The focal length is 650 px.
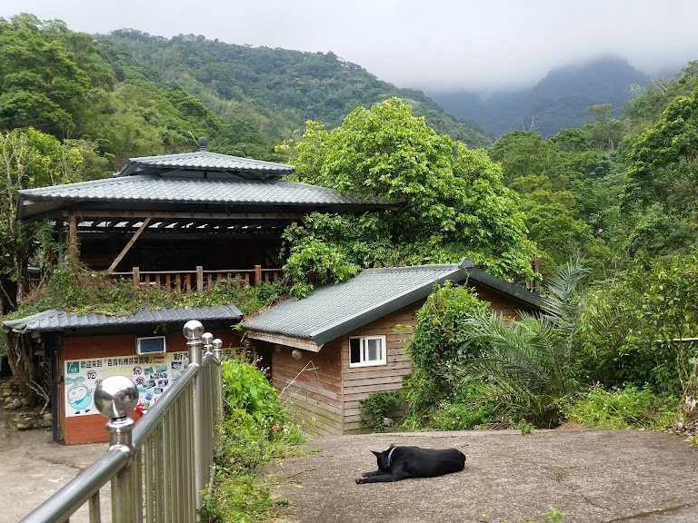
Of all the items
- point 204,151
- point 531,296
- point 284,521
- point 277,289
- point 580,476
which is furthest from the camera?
point 204,151

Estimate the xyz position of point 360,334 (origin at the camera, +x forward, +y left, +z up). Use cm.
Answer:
(1231, -22, -138)

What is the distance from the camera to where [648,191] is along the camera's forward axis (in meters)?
24.4

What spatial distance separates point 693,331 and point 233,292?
36.5 ft

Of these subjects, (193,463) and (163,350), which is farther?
(163,350)

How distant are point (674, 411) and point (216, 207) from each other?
11.6 metres

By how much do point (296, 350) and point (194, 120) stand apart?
37942mm

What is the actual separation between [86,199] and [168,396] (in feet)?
41.2

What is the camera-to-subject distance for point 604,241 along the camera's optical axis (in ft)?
101

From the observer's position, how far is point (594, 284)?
10.9m

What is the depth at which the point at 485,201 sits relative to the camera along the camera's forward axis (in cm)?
1956

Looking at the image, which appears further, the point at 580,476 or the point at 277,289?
the point at 277,289

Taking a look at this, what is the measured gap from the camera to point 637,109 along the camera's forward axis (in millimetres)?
47799

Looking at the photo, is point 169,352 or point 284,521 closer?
point 284,521

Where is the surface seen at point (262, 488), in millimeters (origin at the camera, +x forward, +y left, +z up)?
(4656, 612, -1610)

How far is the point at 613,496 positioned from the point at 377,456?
70.2 inches

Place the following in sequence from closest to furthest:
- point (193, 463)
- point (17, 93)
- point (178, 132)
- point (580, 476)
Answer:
1. point (193, 463)
2. point (580, 476)
3. point (17, 93)
4. point (178, 132)

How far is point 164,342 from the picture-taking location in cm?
1503

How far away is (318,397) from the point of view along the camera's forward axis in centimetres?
1316

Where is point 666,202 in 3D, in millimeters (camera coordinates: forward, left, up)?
(23883, -11839, 2220)

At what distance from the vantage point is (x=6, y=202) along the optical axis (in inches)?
766

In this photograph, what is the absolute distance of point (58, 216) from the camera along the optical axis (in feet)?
49.4

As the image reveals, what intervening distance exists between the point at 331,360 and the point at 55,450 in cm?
643
